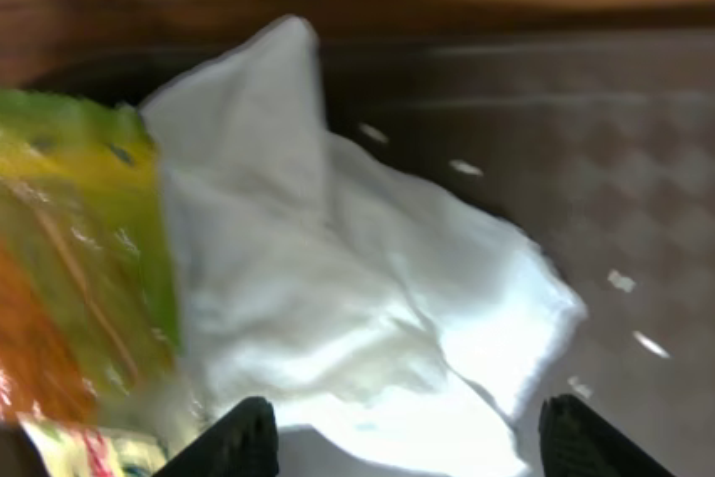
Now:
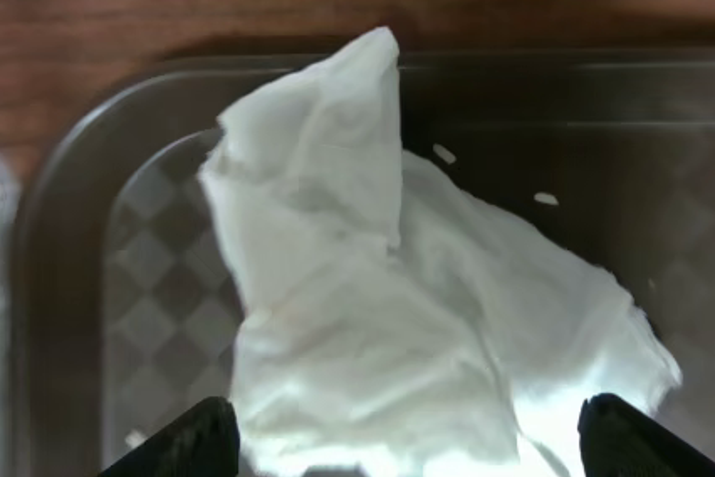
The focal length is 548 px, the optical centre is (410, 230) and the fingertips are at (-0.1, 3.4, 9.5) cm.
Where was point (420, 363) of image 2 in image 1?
[360, 326]
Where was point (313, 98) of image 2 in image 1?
[237, 85]
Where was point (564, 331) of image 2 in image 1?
[485, 281]
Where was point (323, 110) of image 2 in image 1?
[247, 96]
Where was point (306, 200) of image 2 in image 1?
[240, 183]
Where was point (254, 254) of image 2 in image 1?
[194, 236]
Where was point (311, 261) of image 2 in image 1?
[251, 240]
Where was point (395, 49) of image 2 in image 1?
[312, 37]
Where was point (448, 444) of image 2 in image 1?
[391, 392]
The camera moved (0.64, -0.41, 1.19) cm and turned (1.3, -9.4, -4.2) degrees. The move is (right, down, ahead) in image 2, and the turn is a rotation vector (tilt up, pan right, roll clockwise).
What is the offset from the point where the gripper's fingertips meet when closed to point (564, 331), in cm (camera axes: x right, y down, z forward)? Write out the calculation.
Match in image 1: (485, 281)
Lens distortion: small
Without the rotation = (485, 281) rotated by (-1.3, 9.4, 4.2) degrees = (575, 305)
Shift in y = 305 - 331 = -26 px
Pixels from centre = 305 - 230 = 75 px
Depth = (focal length * move down - pixels from centre * move ahead) / shift = (548 * (-0.41) - 75 * 1.19) / (-26) = (-224.68 - 89.25) / (-26) = -313.93 / (-26) = 12.1 cm
Right of the camera = (x - centre x) * depth / focal length = (564 - 410) * 12.1 / 548 = 3.4 cm
Down from the camera = (y - centre y) * depth / focal length = (331 - 230) * 12.1 / 548 = 2.2 cm
From the fingertips = (right, down, depth) - fingertips = (3.4, 2.2, 12.1) - (-0.1, 3.4, 9.5) = (3.5, -1.2, 2.6) cm
Between the fingers? no
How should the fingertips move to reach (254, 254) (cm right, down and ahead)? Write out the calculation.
Match in image 1: (194, 236)
Lens distortion: small
Without the rotation = (194, 236) rotated by (-1.3, 9.4, 4.2) degrees = (292, 236)
Shift in x = 292 - 254 = 38 px
Pixels from centre = 292 - 410 = -118 px
Depth = (focal length * move right - pixels from centre * move ahead) / shift = (548 * 0.64 - (-118) * 1.19) / 38 = (350.72 - (-140.42)) / 38 = 491.14 / 38 = 12.9 cm
Right of the camera = (x - centre x) * depth / focal length = (254 - 410) * 12.9 / 548 = -3.7 cm
Down from the camera = (y - centre y) * depth / focal length = (254 - 230) * 12.9 / 548 = 0.6 cm
From the fingertips = (right, down, depth) - fingertips = (-3.7, 0.6, 12.9) - (-0.1, 3.4, 9.5) = (-3.6, -2.8, 3.4) cm
Between the fingers? no
